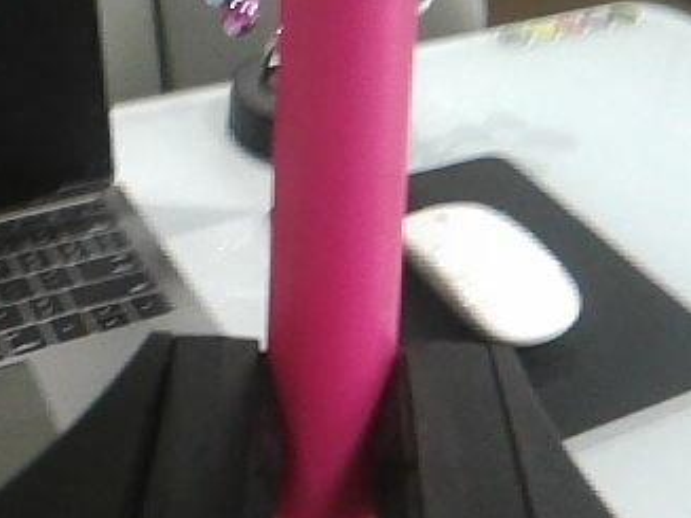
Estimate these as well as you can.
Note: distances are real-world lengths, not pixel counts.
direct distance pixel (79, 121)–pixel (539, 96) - 12.8 in
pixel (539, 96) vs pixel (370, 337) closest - pixel (370, 337)
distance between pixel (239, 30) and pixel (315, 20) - 20.0 in
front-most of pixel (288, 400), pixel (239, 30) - pixel (288, 400)
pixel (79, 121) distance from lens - 21.3 in
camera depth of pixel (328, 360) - 4.2 in
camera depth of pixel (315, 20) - 3.8 in
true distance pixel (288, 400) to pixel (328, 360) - 0.3 in
